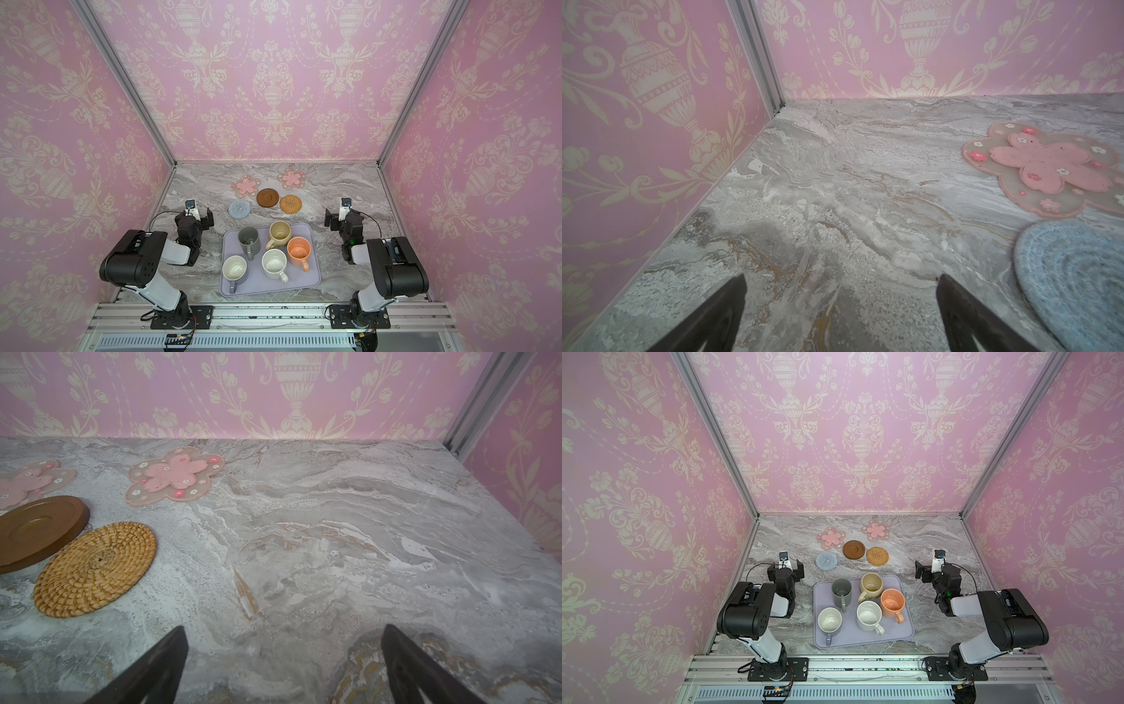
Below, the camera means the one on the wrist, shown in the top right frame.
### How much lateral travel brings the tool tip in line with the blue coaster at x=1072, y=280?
Right: 169 mm

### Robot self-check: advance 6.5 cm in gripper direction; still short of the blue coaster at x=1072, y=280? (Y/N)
N

